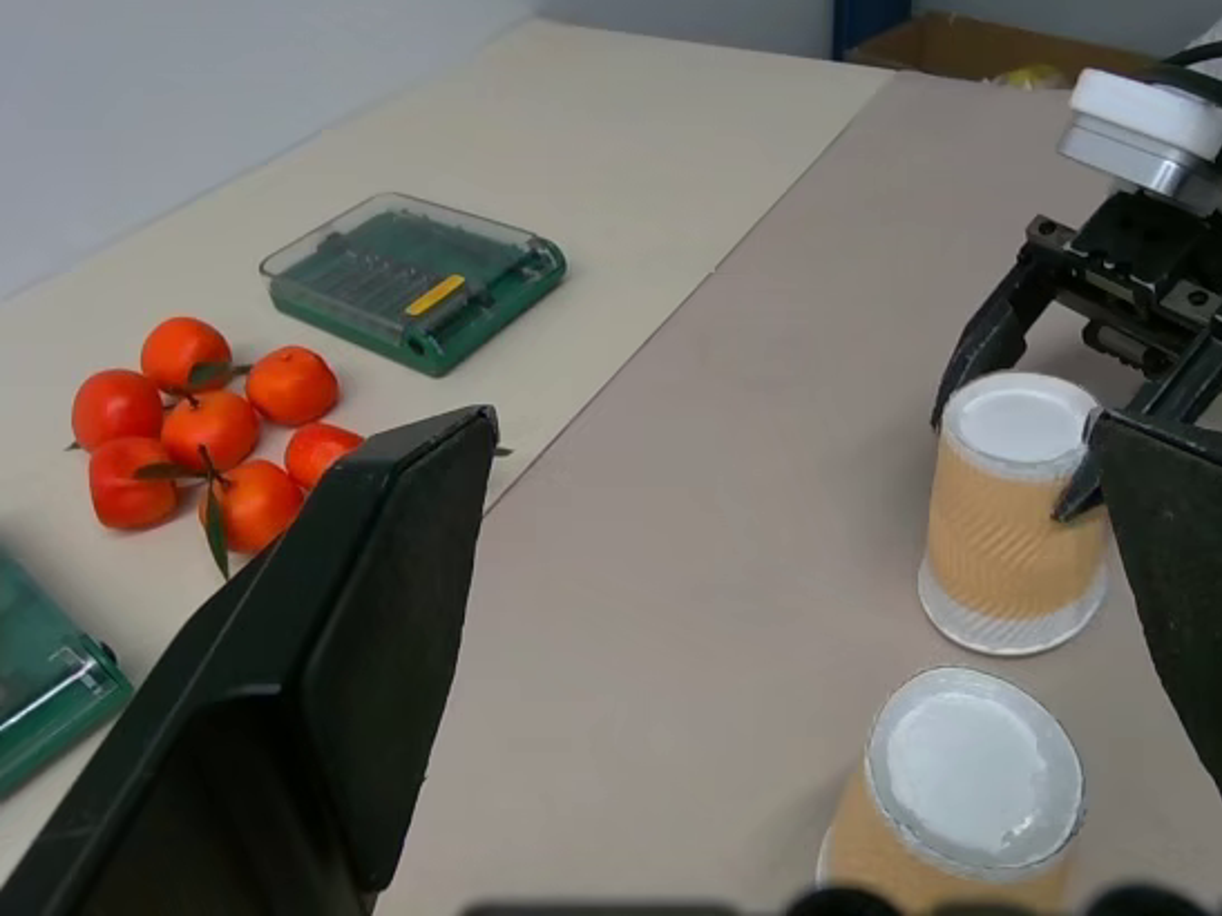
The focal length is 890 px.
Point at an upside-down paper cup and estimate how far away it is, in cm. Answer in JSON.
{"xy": [1017, 510], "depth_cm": 28.3}
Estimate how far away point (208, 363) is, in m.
0.446
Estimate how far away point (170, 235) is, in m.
0.607
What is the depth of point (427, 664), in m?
0.079
